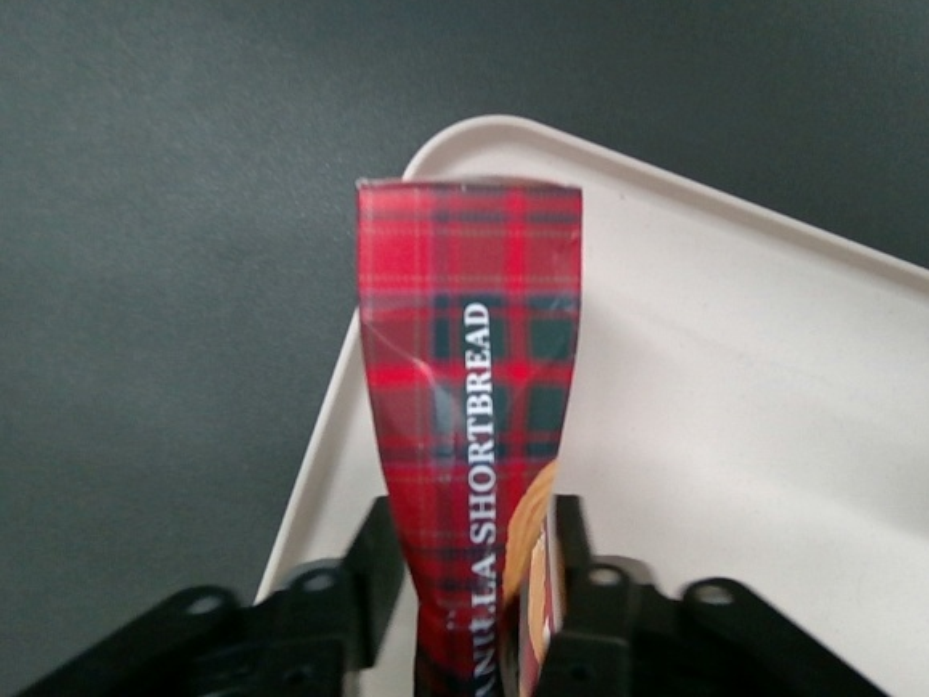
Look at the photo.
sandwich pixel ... not in this picture
